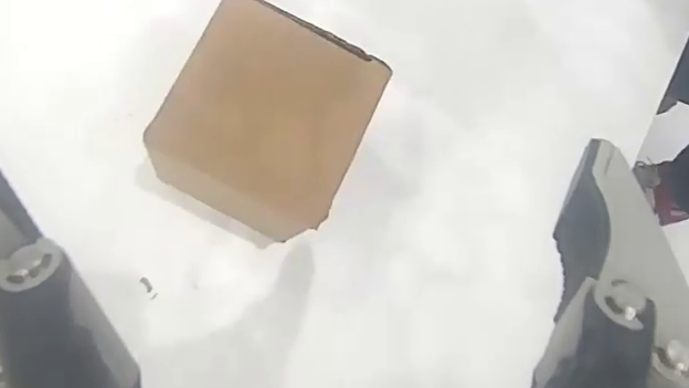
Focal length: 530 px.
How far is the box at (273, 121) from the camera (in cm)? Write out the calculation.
Actual size ~ 8.0 cm
Endpoints: (180, 72), (350, 162)
Size in pixels = sqrt((350 - 180)**2 + (162 - 72)**2) = 192 px
Distance from the camera = focal length * actual size / size in pixels = 530 * 8.0 / 192 = 22.1 cm
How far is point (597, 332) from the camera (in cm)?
7.7
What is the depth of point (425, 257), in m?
0.306
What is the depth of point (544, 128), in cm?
35.3
